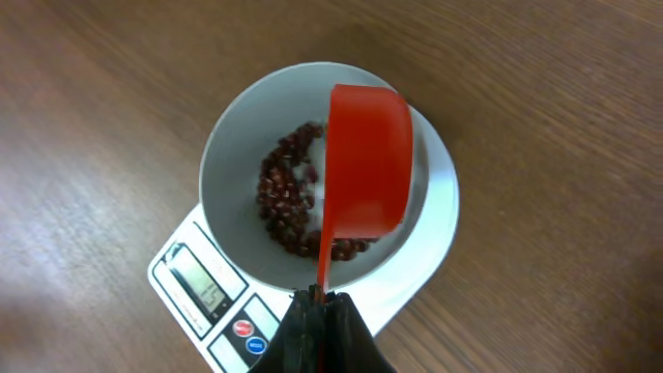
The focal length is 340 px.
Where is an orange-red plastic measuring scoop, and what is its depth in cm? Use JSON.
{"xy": [369, 130], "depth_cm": 10.6}
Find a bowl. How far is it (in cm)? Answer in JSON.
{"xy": [284, 102], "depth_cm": 20.3}
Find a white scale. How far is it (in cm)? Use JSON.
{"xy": [229, 310], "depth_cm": 23.3}
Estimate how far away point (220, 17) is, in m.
0.319
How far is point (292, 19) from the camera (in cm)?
30.0
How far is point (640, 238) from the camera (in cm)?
20.4
